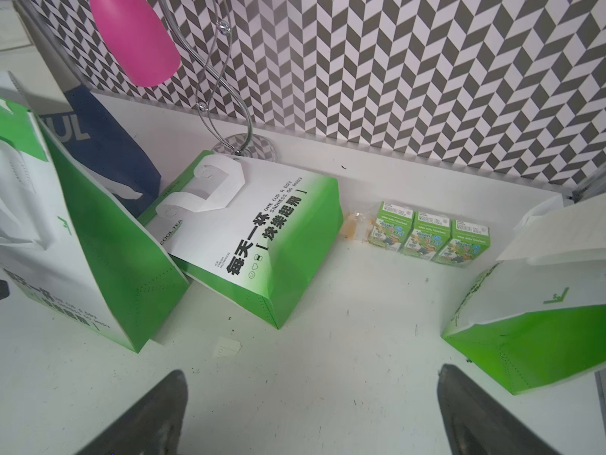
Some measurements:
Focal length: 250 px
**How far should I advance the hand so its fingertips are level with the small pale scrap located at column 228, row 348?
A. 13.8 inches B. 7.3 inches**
B

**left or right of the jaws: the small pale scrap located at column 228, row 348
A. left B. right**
A

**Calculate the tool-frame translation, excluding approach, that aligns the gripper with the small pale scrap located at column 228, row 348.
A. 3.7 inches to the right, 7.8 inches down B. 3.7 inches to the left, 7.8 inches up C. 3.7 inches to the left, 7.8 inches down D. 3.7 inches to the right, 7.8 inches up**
C

